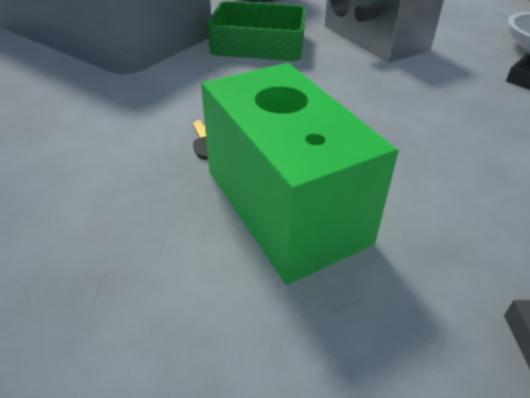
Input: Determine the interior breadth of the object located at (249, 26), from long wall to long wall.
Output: About 5.8 cm
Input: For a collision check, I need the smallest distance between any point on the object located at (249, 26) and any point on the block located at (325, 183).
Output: About 12.3 cm
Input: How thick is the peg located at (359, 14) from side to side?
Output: About 1.3 cm
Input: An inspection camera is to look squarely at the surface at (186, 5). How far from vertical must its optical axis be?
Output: About 90 deg
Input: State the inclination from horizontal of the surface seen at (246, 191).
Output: About 90 deg
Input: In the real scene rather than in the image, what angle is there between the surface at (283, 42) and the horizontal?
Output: About 90 deg
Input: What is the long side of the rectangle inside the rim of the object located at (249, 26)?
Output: About 7.5 cm
